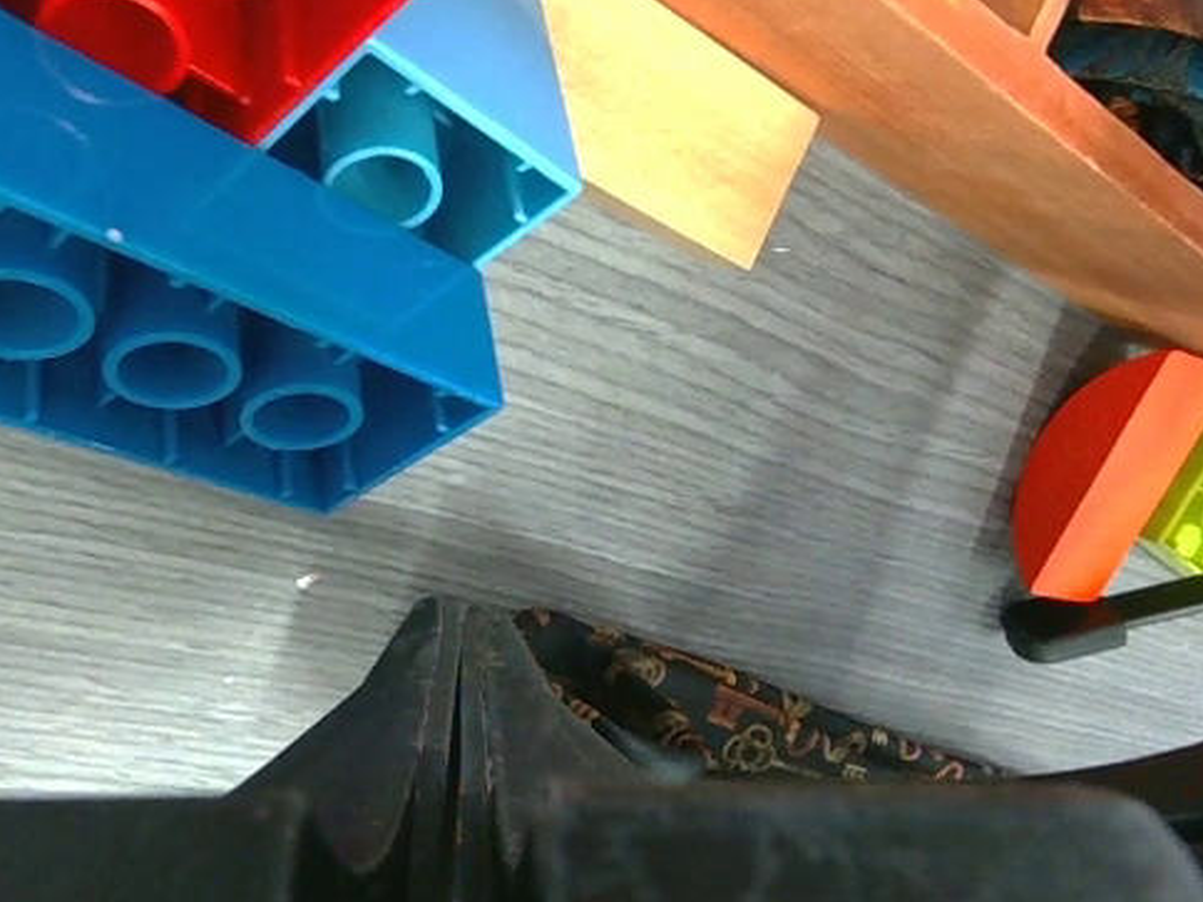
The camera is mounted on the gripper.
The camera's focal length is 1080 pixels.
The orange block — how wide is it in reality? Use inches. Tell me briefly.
The orange block is roughly 1.1 in across.
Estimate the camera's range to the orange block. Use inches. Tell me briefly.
Looking through the camera, the orange block is about 8.1 in away.
